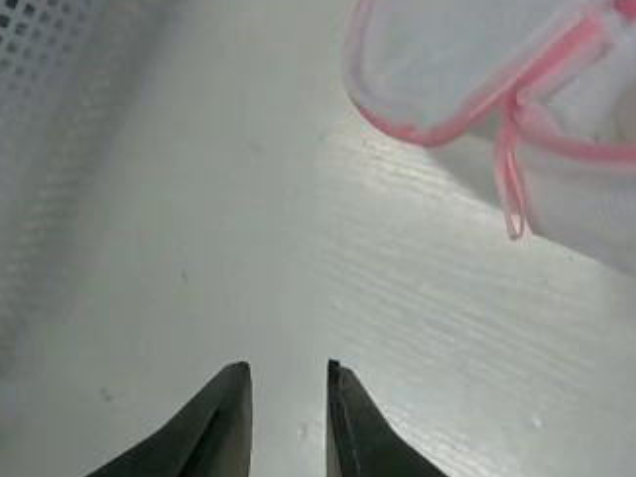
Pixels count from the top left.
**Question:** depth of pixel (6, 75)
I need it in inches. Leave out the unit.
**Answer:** 16.2

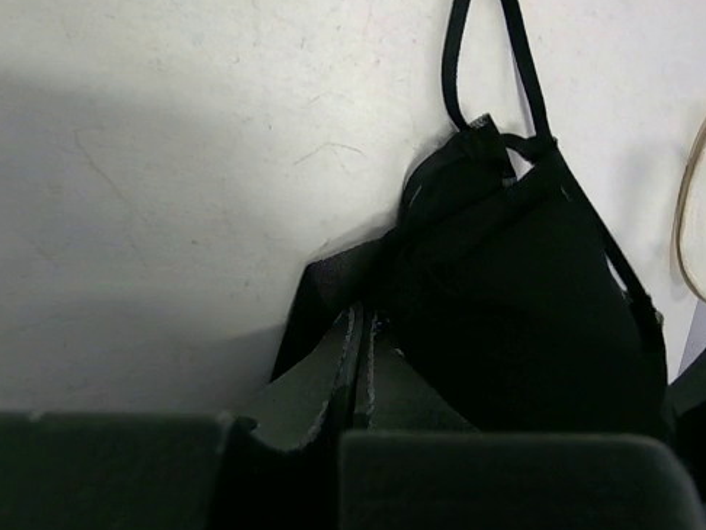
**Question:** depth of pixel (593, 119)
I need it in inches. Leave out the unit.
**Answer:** 9.6

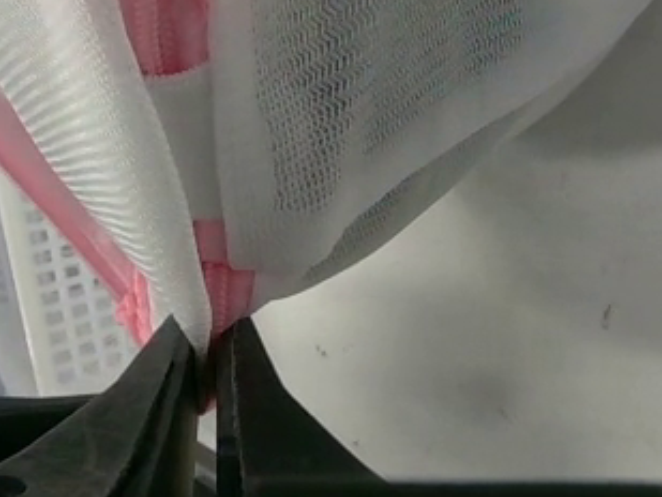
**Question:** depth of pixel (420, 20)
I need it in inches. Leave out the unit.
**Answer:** 5.1

